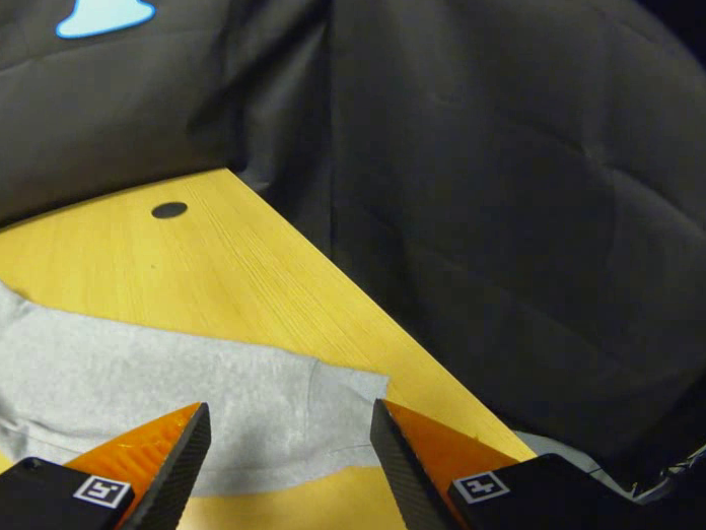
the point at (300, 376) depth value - 23.1 cm.
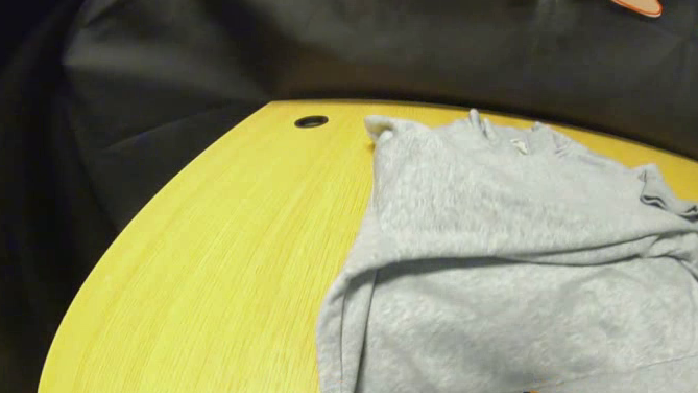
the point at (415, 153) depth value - 30.7 cm.
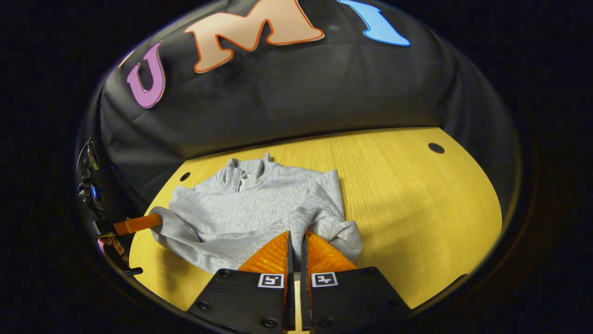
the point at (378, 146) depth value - 33.6 cm.
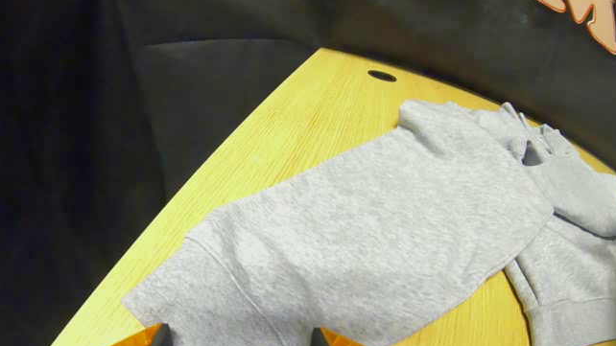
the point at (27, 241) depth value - 31.4 cm.
